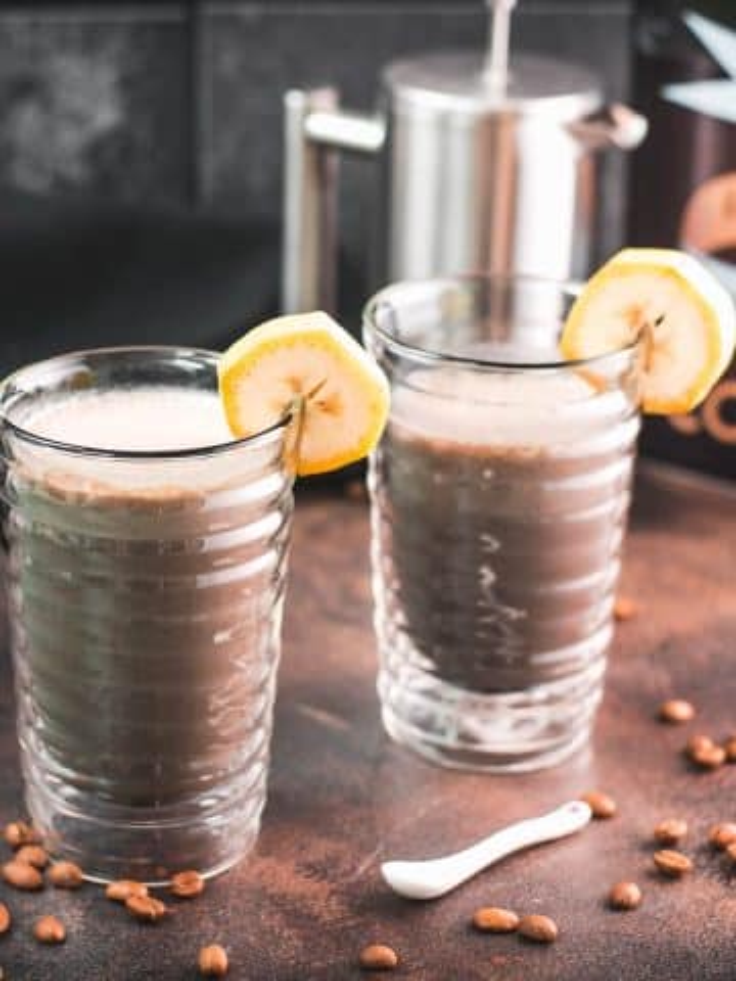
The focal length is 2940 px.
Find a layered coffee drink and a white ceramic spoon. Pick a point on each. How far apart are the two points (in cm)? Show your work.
Layered coffee drink: pixel (493, 520), depth ≈ 87.4 cm
White ceramic spoon: pixel (483, 853), depth ≈ 84.6 cm
Offset in the image plane ≈ 9.6 cm
Depth offset = 87.4 − 84.6 = 2.8 cm
Distance = √(offset in the image plane² + depth offset²) = √(9.6² + 2.8²) = 10.0 cm
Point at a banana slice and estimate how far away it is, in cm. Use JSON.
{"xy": [307, 387], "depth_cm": 80.9}
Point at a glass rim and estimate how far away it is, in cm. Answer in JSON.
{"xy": [469, 360], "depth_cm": 84.6}
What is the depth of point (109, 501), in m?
0.79
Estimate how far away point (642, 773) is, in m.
0.90
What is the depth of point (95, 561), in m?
0.80
